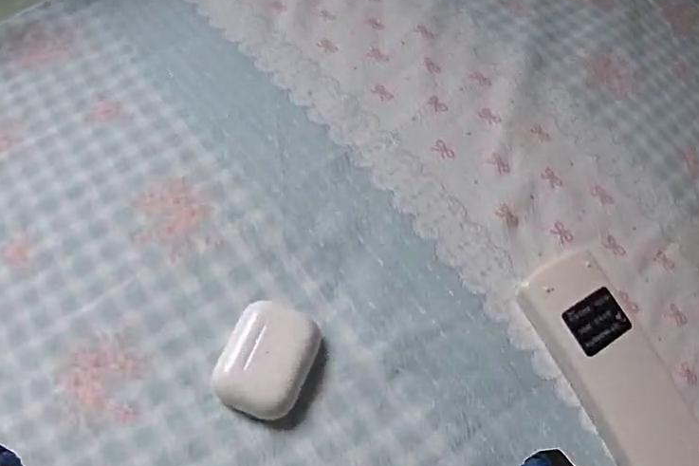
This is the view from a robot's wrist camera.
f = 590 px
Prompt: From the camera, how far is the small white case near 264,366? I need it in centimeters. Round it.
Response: Looks like 29cm.

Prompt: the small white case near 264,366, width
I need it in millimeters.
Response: Approximately 42mm.

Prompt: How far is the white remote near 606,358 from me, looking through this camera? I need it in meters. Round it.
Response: Its depth is about 0.28m.

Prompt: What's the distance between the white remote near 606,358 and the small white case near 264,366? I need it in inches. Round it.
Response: I'd say 7in.

